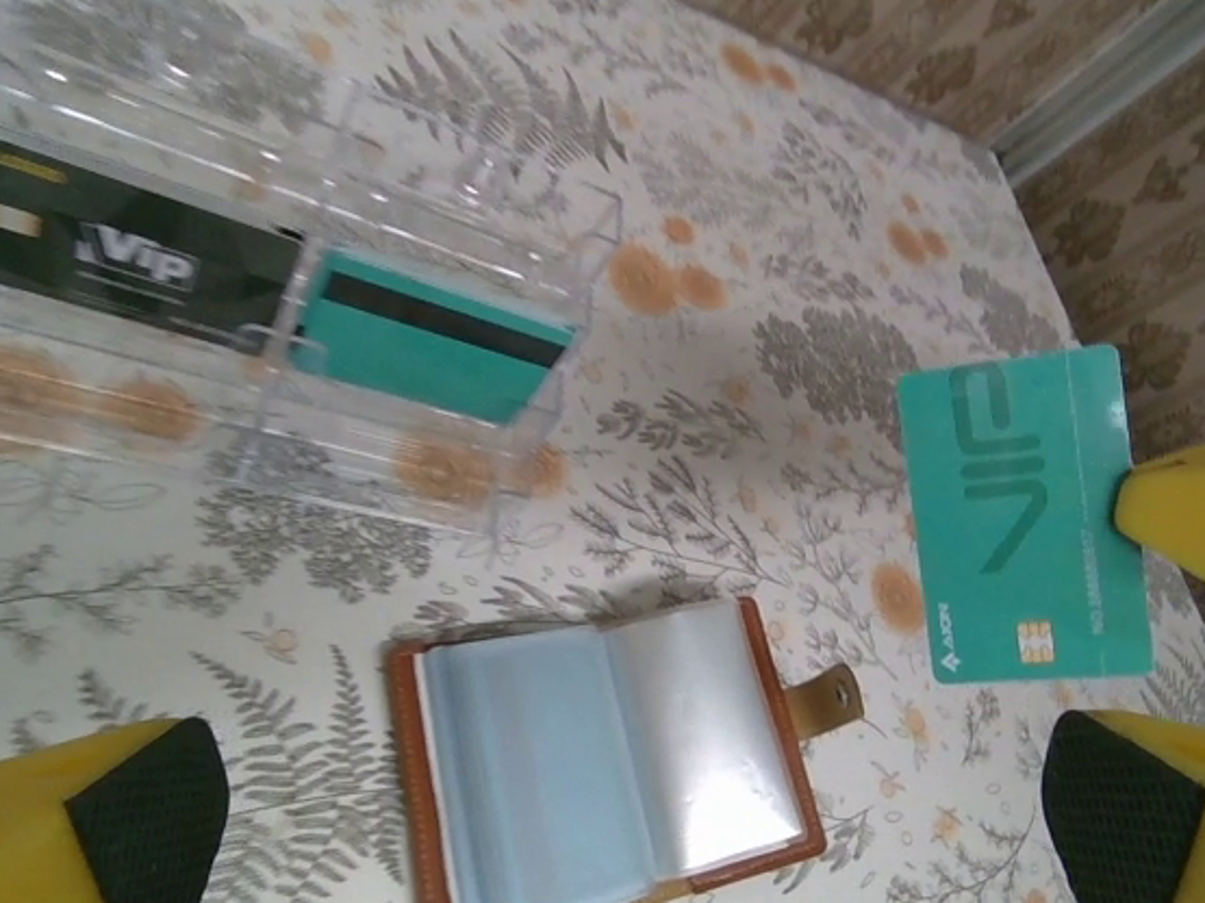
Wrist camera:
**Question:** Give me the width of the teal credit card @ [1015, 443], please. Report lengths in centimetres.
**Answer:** Close to 4.7 cm.

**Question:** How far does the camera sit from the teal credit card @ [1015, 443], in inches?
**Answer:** Maybe 8.4 in.

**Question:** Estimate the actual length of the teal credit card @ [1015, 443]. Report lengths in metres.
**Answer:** About 0.082 m.

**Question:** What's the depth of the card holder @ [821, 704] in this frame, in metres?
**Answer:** 0.334 m from the camera.

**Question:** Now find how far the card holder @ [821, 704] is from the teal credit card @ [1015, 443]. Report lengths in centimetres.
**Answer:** That's roughly 15.9 cm.

